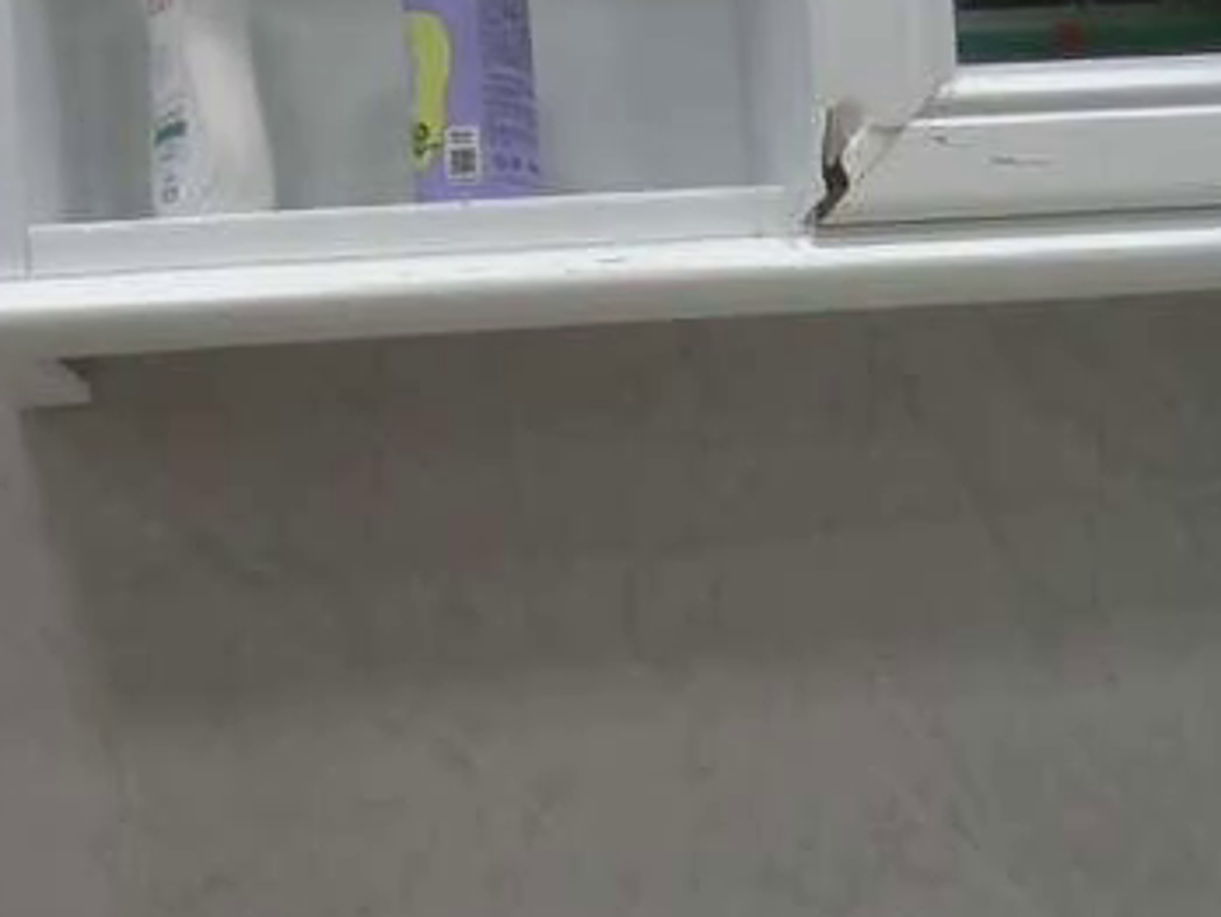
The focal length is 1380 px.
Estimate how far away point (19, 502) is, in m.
0.550
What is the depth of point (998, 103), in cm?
44.8
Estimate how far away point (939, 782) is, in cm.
56.8
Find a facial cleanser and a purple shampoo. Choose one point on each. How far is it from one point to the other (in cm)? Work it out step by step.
Facial cleanser: pixel (194, 19), depth ≈ 47.7 cm
Purple shampoo: pixel (467, 33), depth ≈ 46.5 cm
Gap across the image ≈ 9.6 cm
Depth gap = 47.7 − 46.5 = 1.2 cm
Distance = √(gap across the image² + depth gap²) = √(9.6² + 1.2²) = 9.7 cm
